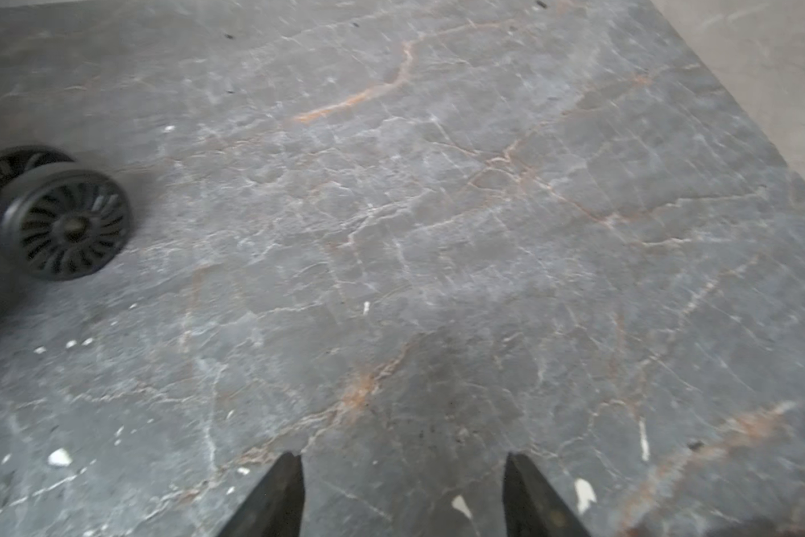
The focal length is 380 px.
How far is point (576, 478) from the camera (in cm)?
14.9
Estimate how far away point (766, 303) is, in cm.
18.5
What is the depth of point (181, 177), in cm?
22.4
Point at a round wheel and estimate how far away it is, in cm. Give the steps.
Position in the image: (62, 216)
Edge pixels: (44, 278), (78, 166)
Apparent size = sqrt((78 - 44)^2 + (278 - 166)^2) = 117 px
Real size: about 5.0 cm
Depth = focal length * real size / apparent size = 380 * 5.0 / 117 = 16.2 cm
